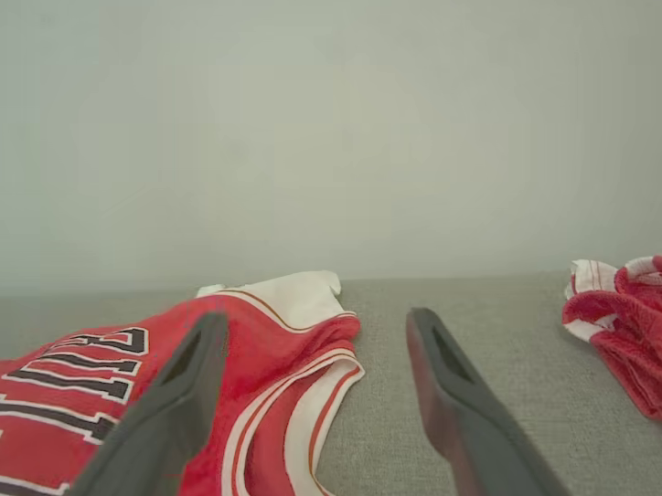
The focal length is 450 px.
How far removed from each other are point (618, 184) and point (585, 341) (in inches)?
10.75

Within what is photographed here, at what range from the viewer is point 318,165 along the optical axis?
514 millimetres

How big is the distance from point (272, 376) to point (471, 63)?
0.364 metres

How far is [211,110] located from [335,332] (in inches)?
12.52

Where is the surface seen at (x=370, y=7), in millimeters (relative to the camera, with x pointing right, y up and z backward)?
(38, 223, -452)

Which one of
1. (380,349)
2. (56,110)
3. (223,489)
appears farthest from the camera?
(56,110)

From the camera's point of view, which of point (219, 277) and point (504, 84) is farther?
point (219, 277)

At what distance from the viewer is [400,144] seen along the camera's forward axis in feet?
1.624

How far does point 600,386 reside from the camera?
243 millimetres

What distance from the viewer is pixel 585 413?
0.226 metres

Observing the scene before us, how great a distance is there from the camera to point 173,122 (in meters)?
0.515

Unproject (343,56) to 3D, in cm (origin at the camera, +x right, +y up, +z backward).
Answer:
(1.3, 18.7, -47.1)

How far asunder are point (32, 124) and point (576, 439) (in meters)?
0.612

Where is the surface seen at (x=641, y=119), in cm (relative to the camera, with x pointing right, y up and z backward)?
(30.6, 12.6, -45.5)

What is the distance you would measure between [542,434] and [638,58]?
39.1 cm

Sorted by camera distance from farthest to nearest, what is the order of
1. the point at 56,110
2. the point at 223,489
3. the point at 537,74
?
the point at 56,110
the point at 537,74
the point at 223,489

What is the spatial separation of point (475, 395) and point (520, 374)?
0.674 feet

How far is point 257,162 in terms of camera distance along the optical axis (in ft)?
1.708

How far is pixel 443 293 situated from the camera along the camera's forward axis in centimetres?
36.0

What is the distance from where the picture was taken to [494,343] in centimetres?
28.9

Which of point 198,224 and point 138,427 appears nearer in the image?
point 138,427

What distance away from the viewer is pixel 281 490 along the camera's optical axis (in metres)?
0.183
